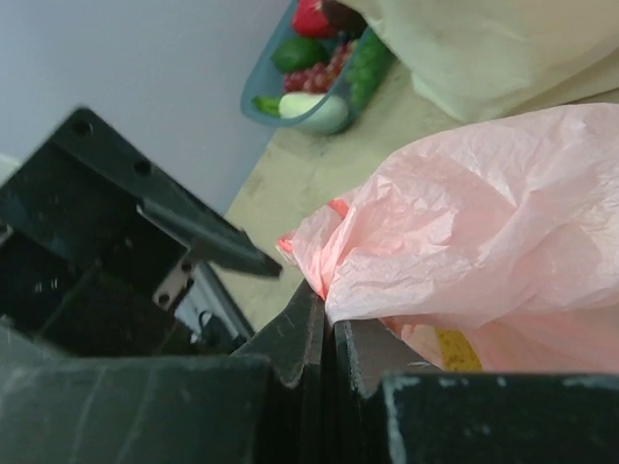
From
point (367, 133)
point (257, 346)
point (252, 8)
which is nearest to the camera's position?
point (257, 346)

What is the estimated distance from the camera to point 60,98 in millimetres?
643

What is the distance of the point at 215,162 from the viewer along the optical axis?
0.78m

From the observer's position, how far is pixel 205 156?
2.519ft

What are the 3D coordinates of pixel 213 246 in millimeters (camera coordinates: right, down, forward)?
(-40, 6, 195)

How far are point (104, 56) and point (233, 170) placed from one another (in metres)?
0.26

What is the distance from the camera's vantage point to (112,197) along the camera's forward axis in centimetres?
22.0

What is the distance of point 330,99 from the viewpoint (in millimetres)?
572

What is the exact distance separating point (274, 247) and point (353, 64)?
26.7 cm

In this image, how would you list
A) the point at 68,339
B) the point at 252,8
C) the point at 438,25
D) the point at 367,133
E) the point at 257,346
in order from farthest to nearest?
the point at 252,8, the point at 367,133, the point at 438,25, the point at 68,339, the point at 257,346

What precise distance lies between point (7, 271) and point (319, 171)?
18.40 inches

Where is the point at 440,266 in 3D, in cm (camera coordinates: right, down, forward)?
(3.0, 0.8, 10.5)

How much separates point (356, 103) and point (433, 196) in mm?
509

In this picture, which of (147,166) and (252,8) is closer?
(147,166)

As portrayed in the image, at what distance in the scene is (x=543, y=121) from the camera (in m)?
0.13

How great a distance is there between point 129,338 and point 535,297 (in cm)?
18.2

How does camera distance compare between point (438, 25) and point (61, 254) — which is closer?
point (61, 254)

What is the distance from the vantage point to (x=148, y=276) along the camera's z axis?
235mm

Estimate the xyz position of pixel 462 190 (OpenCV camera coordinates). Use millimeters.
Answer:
(40, -11, 119)

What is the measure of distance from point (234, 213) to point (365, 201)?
26.27 inches

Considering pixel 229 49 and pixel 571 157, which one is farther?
pixel 229 49

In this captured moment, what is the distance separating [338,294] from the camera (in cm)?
10.5

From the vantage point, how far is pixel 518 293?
0.11 meters
